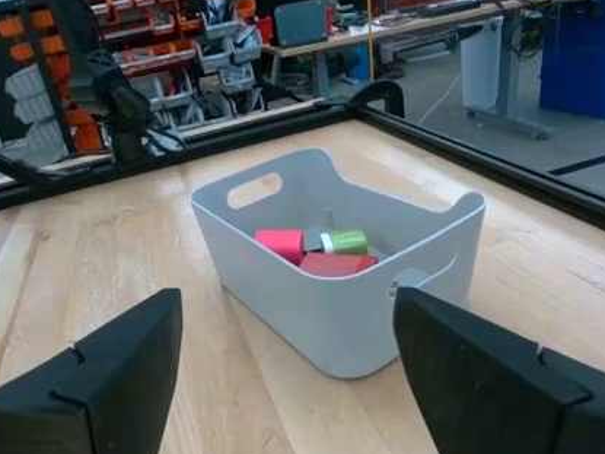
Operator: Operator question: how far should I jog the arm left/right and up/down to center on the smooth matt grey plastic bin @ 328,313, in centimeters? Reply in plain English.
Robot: The alignment correction needed for the smooth matt grey plastic bin @ 328,313 in the gripper's own frame is 3.7 centimeters right and 7.9 centimeters down.
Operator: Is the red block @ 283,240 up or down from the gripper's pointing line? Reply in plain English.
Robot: In the gripper's frame, pointing straight at the red block @ 283,240 requires the gripper to move down.
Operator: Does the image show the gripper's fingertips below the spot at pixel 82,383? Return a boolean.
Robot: False.
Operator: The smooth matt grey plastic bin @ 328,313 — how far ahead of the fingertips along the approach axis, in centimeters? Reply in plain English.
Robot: The remaining forward travel before the fingers are even with the smooth matt grey plastic bin @ 328,313 is 13.0 centimeters.
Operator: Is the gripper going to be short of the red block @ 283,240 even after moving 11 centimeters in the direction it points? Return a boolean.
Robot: True
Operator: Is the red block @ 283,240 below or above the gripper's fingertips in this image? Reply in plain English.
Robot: In the image, the red block @ 283,240 is above the gripper's fingertips.
